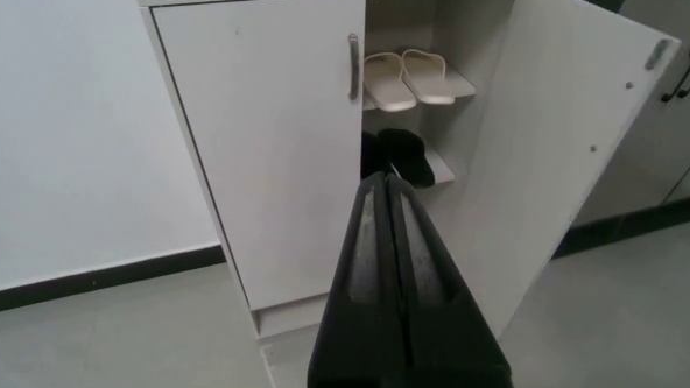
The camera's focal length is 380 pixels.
estimated 3D distance, the spot at pixel [663, 185] to the spot at pixel [297, 154] ... 0.977 m.
estimated 3D distance, the spot at pixel [315, 35] to the spot at pixel [188, 175] ... 0.512 m.
estimated 3D distance, the spot at pixel [557, 269] to the spot at pixel [532, 358] ... 0.283 m.
lens-to-spot at pixel [532, 358] distance ... 0.859 m.
the spot at pixel [297, 154] distance from lens ... 0.553 m.
distant one of the spot at pixel [277, 54], the spot at pixel [557, 269] ... The spot at pixel [557, 269].
larger camera distance the spot at pixel [315, 35] or the spot at pixel [188, 175] ... The spot at pixel [188, 175].
distance camera to the spot at pixel [663, 185] ... 0.960 m.
